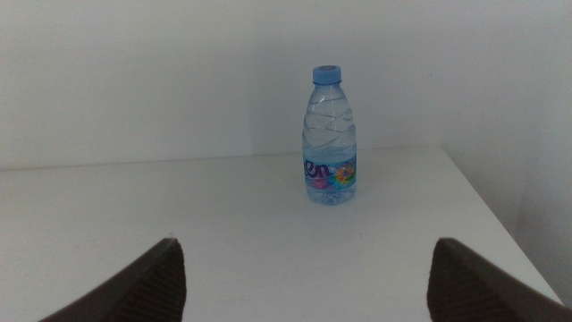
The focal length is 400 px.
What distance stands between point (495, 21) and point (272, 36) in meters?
0.31

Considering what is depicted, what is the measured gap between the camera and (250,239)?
460 mm

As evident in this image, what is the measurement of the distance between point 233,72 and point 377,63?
0.21 metres

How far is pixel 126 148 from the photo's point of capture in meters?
0.66

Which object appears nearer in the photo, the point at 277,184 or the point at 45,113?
the point at 277,184

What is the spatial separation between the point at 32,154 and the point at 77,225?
245mm

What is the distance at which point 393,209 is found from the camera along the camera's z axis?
497mm

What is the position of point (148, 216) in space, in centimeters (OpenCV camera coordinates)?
(-17.5, 7.1, 51.7)

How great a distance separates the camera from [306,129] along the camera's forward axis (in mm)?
479

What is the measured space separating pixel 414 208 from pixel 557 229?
0.819 feet

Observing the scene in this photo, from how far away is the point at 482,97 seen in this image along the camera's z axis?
24.07 inches

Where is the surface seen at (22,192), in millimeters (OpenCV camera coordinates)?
(-385, 47, 595)

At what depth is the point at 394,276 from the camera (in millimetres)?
390

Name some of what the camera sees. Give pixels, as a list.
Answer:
- clear ribbed water bottle [331,139]

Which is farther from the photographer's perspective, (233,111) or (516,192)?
(516,192)

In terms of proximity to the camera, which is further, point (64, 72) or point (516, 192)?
point (516, 192)

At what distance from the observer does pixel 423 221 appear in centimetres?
46.9

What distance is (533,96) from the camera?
0.61 m
